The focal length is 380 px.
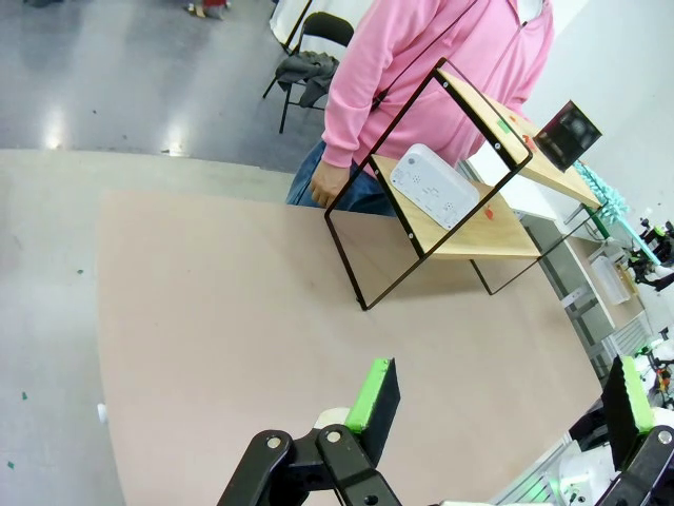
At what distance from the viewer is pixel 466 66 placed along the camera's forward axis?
2.238 feet

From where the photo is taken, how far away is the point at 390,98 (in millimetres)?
732

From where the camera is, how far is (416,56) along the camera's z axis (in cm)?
66.9
